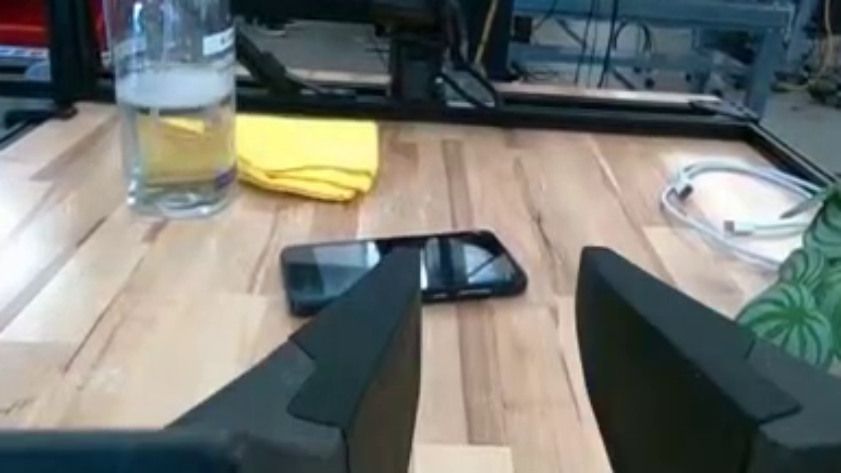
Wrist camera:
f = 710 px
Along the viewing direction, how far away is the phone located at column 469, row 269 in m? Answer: 0.457 m
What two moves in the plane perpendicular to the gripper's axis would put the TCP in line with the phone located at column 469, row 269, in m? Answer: 0.010 m to the right, 0.169 m down
